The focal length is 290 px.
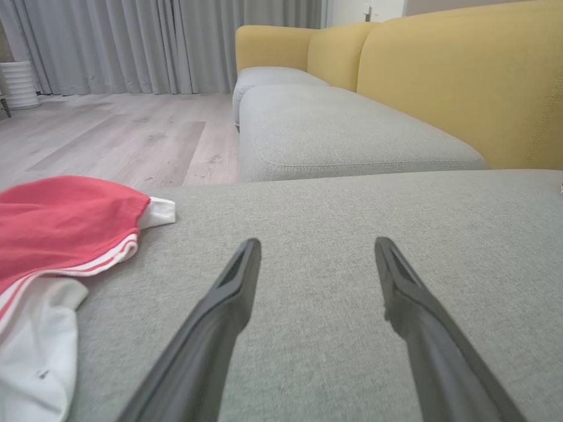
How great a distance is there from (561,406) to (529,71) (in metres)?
0.711

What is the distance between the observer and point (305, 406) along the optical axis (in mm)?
133

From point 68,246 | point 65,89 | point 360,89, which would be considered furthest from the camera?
point 65,89

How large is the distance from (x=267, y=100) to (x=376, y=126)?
46.0cm

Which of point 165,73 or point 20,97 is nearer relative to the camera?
point 20,97

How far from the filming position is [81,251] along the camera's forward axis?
0.722 feet

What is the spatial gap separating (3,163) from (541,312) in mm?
2049

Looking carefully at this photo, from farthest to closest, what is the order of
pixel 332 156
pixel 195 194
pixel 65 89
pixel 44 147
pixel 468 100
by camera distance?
pixel 65 89 → pixel 44 147 → pixel 468 100 → pixel 332 156 → pixel 195 194

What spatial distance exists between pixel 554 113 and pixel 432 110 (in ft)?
1.255

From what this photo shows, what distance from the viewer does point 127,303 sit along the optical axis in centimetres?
19.3

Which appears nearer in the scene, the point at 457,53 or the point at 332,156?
the point at 332,156

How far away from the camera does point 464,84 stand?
741 mm

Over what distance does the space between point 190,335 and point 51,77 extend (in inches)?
161.35

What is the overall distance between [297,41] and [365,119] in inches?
82.38

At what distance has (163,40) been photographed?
3.131 m

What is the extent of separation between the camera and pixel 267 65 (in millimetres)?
2537

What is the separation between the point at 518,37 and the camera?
1.911 ft

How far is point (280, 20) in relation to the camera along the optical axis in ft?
10.419

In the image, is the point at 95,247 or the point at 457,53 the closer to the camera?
the point at 95,247

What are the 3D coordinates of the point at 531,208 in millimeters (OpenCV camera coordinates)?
(287, -3, 294)

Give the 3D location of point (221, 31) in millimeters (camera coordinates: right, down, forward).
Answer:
(-627, -1899, 3172)

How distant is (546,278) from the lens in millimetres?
194

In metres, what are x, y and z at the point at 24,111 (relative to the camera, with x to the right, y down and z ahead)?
(-2.079, -0.808, 2.517)
